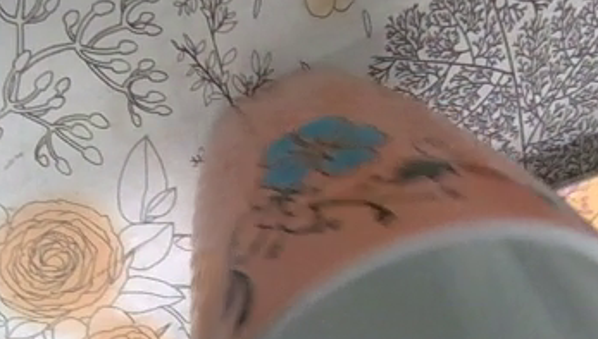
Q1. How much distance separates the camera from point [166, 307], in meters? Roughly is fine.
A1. About 0.22 meters.

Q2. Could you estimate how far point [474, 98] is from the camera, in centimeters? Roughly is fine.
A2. Looks like 23 centimeters.

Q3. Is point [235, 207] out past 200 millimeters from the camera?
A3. no

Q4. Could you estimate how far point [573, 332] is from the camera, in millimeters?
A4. It's 147 millimeters away.

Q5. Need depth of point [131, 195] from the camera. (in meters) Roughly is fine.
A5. Its depth is about 0.21 meters.

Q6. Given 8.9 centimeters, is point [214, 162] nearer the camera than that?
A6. no

